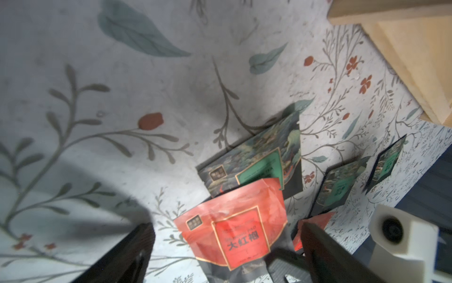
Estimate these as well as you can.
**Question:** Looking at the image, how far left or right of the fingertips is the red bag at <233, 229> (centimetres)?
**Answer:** 0.5cm right

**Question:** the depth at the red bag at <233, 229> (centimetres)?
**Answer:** 12.0cm

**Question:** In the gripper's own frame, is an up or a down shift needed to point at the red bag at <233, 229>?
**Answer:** down

